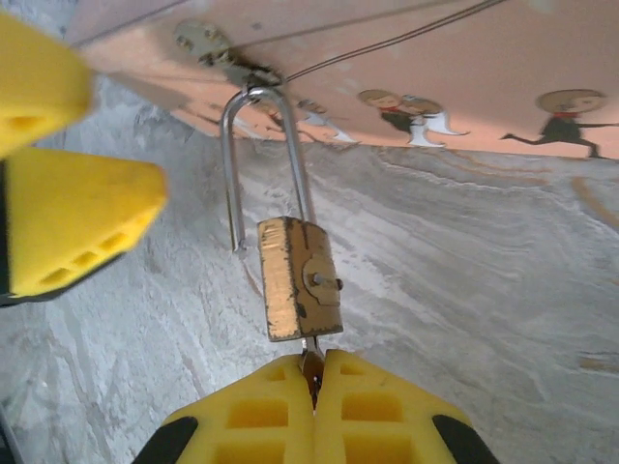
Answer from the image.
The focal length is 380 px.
The padlock @ column 298, row 278 and the small hasp @ column 232, row 63: which is further from the camera? Use a full sentence. Checking the padlock @ column 298, row 278 against the small hasp @ column 232, row 63, the farther from the camera turns out to be the small hasp.
Given the surface at column 512, row 71 and the surface at column 596, row 159, return the one closer to the camera. Use a full sentence. When the surface at column 512, row 71 and the surface at column 596, row 159 are compared by distance to the camera, the closer is the surface at column 512, row 71.
Depth check: which is nearer the camera, the surface at column 28, row 231 or the key @ column 311, row 365? Use a full sentence. Comparing the surface at column 28, row 231 with the key @ column 311, row 365, the nearer to the camera is the key @ column 311, row 365.
Estimate how far from the lens the surface at column 256, row 333 is. Give it in inches. Round it. Use a full sentence. The surface at column 256, row 333 is at a depth of 7 inches.
Estimate the distance from the camera to the surface at column 468, row 225. Give it in inches. Round it. Use a full sentence. Looking through the camera, the surface at column 468, row 225 is about 5 inches away.
Please compare the surface at column 456, row 271 and the surface at column 364, row 21 and say which is nearer to the camera. Use a full sentence. Between the surface at column 456, row 271 and the surface at column 364, row 21, the lens is nearest to the surface at column 364, row 21.
